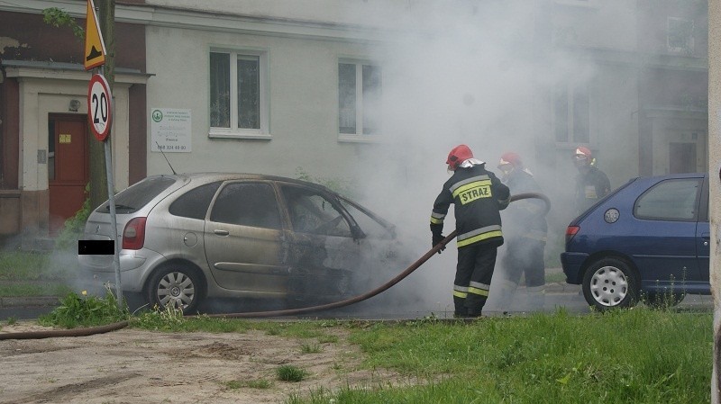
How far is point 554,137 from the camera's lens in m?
16.3

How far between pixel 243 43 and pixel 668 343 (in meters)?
14.9

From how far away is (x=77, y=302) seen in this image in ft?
29.7

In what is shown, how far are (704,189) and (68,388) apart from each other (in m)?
7.31

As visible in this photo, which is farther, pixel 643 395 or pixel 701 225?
pixel 701 225

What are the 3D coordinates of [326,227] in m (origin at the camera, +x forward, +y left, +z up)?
(11.22, 0.38, -0.28)

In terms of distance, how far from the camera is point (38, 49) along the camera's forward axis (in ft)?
59.3

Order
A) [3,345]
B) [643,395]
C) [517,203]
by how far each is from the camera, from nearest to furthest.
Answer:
[643,395], [3,345], [517,203]

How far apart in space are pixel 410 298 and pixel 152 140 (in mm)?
9034

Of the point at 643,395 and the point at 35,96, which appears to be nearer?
the point at 643,395

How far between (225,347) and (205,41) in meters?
12.8

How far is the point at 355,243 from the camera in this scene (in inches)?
443

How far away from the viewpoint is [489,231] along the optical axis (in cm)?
997

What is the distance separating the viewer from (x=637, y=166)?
24125 millimetres

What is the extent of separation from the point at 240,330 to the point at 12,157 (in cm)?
1043

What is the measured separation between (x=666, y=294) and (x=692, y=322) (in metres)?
3.39

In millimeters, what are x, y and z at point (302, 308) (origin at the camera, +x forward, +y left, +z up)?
(10938, 631, -1154)

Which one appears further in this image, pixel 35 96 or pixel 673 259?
pixel 35 96

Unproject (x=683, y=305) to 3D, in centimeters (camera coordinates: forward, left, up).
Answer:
(1079, -346, -111)

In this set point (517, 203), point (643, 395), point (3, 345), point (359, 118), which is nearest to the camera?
point (643, 395)

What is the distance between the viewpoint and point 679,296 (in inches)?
428

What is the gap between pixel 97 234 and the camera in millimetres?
10664

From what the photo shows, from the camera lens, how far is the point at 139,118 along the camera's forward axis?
62.8ft
